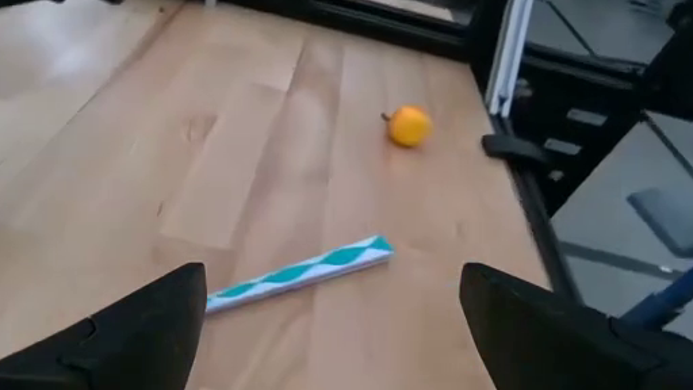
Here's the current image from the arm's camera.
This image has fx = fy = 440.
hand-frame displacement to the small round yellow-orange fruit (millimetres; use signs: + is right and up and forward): [77, 1, 252]
